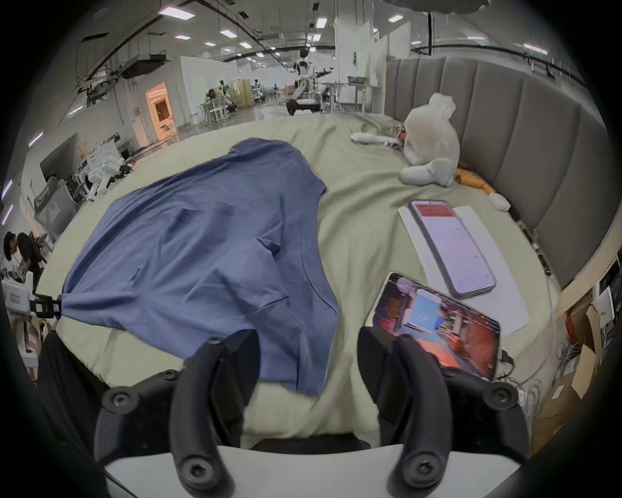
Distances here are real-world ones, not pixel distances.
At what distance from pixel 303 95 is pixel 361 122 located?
3.728m

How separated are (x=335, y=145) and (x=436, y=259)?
1.233 ft

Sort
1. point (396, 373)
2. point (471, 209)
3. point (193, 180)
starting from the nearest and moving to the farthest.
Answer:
1. point (396, 373)
2. point (471, 209)
3. point (193, 180)

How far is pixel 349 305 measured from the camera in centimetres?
15.6

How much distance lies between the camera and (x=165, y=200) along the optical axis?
30.5cm

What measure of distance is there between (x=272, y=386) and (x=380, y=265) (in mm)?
150

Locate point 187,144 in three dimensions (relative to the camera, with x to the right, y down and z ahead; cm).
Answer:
(-60.9, -51.6, 67.4)

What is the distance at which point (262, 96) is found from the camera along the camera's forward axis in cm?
512.0

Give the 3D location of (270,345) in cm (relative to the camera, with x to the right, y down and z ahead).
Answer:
(-3.3, 7.8, 13.5)

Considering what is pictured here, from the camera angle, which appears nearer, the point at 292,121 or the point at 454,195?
the point at 454,195

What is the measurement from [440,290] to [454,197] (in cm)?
22.2

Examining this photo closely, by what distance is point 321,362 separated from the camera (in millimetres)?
124

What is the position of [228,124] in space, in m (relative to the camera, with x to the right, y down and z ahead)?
(-2.052, -3.080, 3.573)

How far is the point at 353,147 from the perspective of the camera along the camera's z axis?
410 mm

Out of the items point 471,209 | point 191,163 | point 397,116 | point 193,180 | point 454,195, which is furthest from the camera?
point 397,116

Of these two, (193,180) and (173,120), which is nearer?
(193,180)

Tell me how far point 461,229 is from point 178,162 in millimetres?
768

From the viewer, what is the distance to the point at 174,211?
10.73 inches

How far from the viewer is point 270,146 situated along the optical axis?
39.4 centimetres

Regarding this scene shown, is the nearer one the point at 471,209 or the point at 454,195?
the point at 471,209

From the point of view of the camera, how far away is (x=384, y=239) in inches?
8.13

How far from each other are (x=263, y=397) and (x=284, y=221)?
193 millimetres

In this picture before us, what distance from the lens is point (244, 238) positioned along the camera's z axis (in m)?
0.216
